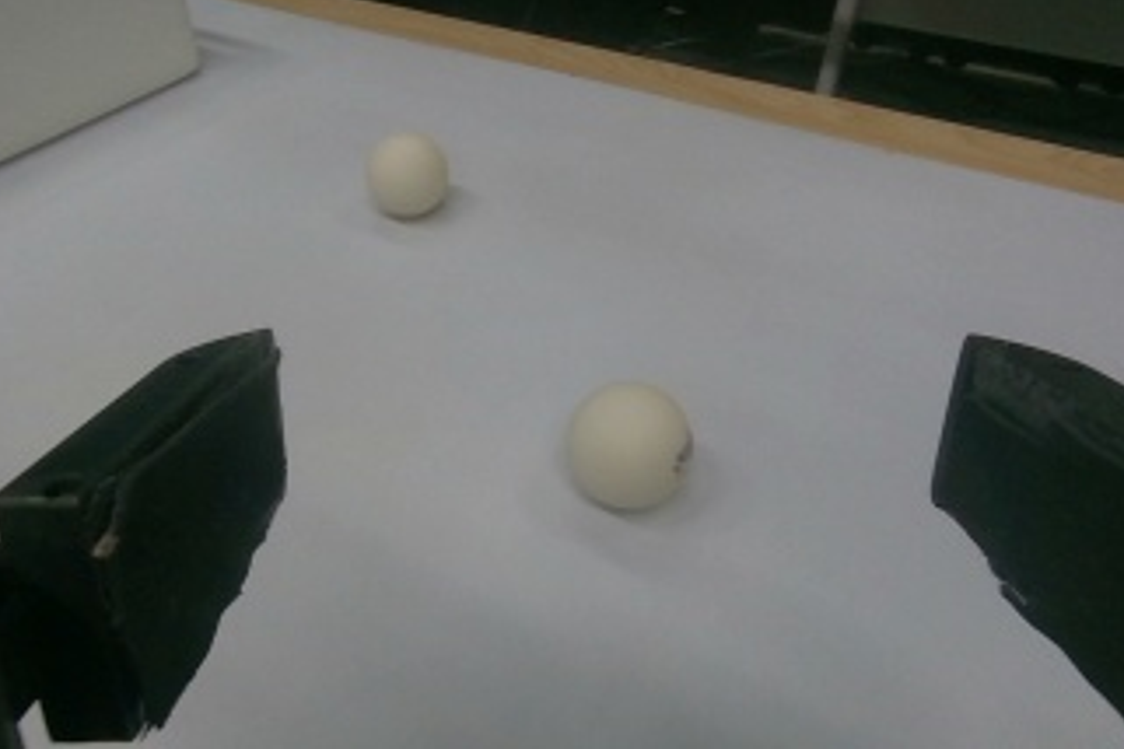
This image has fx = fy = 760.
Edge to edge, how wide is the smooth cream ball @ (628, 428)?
Around 1.5 in across.
